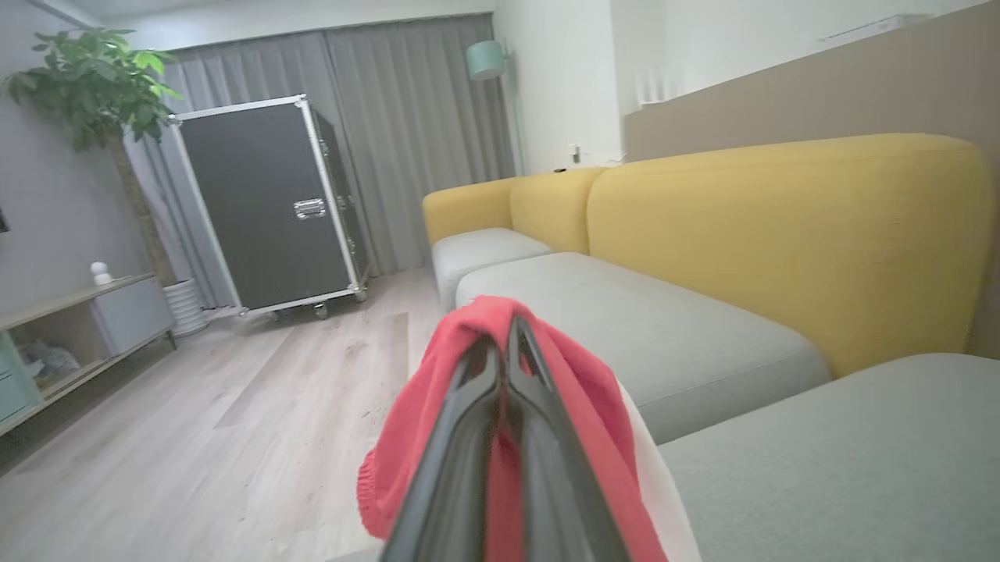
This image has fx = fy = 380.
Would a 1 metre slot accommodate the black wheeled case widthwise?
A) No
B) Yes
B

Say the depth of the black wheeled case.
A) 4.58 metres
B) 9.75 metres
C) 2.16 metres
C

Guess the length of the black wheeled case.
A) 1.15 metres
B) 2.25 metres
A

